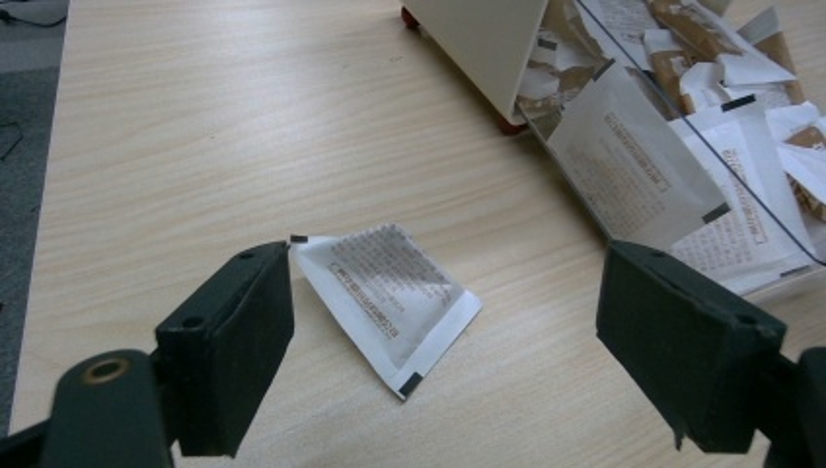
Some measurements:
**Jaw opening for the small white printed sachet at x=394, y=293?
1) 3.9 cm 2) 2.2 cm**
1) 3.9 cm

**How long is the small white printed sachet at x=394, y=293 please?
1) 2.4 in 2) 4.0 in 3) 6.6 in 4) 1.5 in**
1) 2.4 in

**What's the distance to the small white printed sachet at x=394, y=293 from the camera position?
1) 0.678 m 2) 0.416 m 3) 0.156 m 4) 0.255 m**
3) 0.156 m

